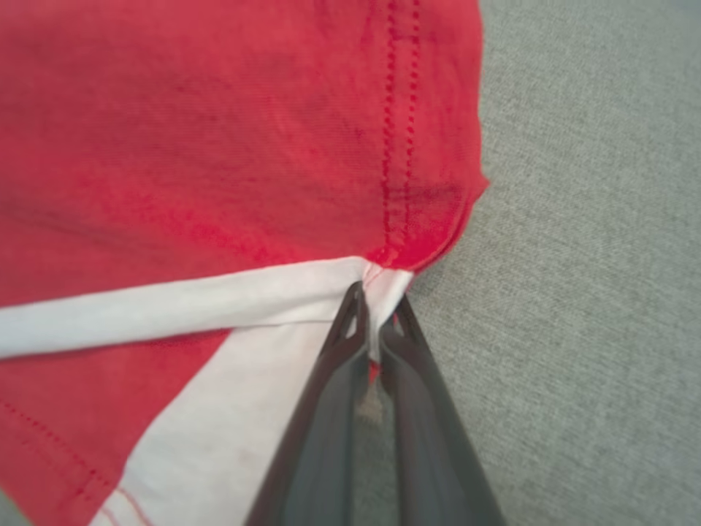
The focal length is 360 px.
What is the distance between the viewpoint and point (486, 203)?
0.120 metres

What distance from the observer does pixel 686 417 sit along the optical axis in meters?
0.099

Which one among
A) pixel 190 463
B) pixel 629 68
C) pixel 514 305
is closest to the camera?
pixel 190 463

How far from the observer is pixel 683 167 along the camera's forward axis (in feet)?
0.443

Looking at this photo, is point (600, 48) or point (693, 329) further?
point (600, 48)

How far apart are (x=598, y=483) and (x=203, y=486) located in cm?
10.1

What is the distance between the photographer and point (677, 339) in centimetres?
10.7

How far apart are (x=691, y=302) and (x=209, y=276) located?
151mm

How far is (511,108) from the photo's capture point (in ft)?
0.456

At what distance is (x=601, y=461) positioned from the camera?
0.094 meters

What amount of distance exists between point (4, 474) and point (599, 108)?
0.749ft

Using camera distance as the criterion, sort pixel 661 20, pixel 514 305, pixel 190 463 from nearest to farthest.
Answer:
pixel 190 463 < pixel 514 305 < pixel 661 20

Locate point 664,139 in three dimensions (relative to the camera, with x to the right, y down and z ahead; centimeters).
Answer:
(12.9, -5.1, 14.0)

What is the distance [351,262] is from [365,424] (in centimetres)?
4.3

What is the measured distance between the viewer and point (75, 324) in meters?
0.095

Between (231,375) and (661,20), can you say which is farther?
(661,20)

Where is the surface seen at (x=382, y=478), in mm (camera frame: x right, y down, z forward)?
(8, 54, 90)

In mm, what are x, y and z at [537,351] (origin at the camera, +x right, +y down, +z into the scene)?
(54, 26, 103)

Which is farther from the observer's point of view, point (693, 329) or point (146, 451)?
point (693, 329)

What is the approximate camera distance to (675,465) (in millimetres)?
94

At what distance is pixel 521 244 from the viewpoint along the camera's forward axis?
0.379ft

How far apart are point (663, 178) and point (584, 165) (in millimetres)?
33

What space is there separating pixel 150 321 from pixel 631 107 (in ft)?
0.647
